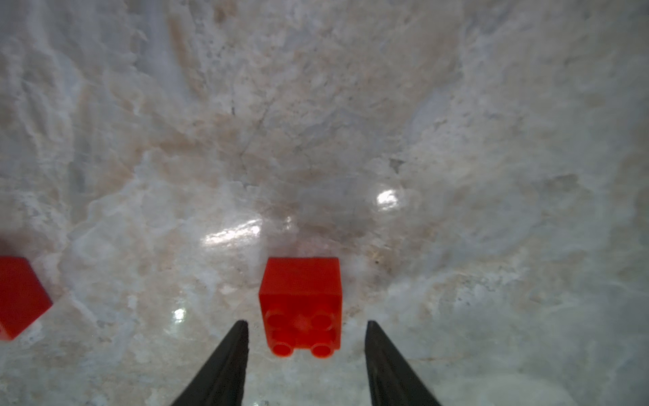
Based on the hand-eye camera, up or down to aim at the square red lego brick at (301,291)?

up

